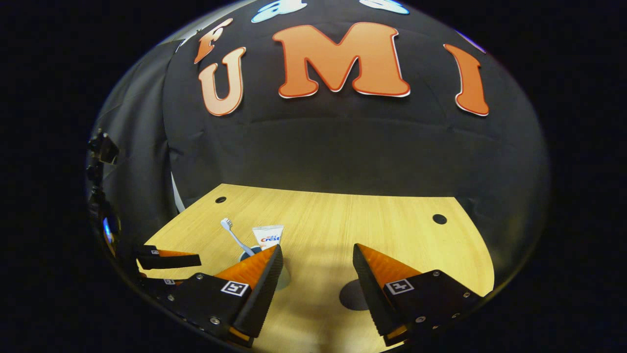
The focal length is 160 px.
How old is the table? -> Can't tell from the photo.
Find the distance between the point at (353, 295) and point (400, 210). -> About 0.334m
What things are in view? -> A wooden table, a cup holding a toothbrush and a toothpaste tube, gripper fingers, and large letters on a dark cloth backdrop.
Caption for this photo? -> Robot gripper above a wooden table
